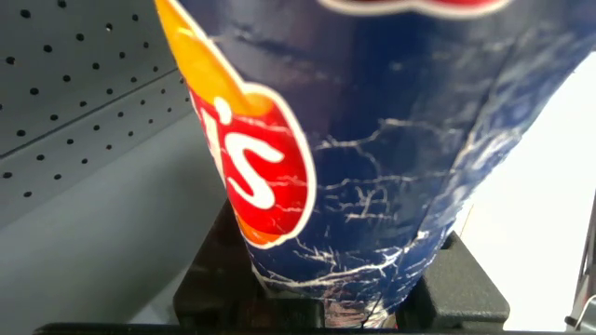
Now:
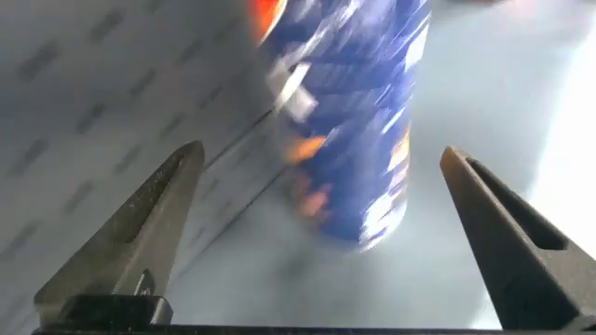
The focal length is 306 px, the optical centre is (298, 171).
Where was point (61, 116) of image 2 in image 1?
[66, 33]
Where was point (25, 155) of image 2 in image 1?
[47, 47]
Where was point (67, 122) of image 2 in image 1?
[69, 37]
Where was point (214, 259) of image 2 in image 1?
[140, 151]
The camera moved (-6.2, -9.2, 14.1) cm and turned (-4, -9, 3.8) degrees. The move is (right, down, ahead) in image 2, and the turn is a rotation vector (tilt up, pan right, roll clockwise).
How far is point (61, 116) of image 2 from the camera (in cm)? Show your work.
In image 1: (66, 33)
Lens distortion: small
Corrected for the turn = (66, 33) rotated by (4, 9, -3.8) degrees = (120, 35)
Parallax in y = 35 - 116 = -81 px
Pixels from centre = 35 - 171 = -136 px
Depth = (focal length * move down - pixels from centre * move ahead) / parallax = (306 * (-9.2) - (-136) * 14.1) / (-81) = (-2815.2 - (-1917.6)) / (-81) = -897.6 / (-81) = 11.1 cm
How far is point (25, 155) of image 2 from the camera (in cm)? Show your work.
In image 1: (47, 47)
Lens distortion: small
Corrected for the turn = (47, 47) rotated by (4, 9, -3.8) degrees = (106, 51)
Parallax in y = 51 - 155 = -104 px
Pixels from centre = 51 - 171 = -120 px
Depth = (focal length * move down - pixels from centre * move ahead) / parallax = (306 * (-9.2) - (-120) * 14.1) / (-104) = (-2815.2 - (-1692)) / (-104) = -1123.2 / (-104) = 10.8 cm
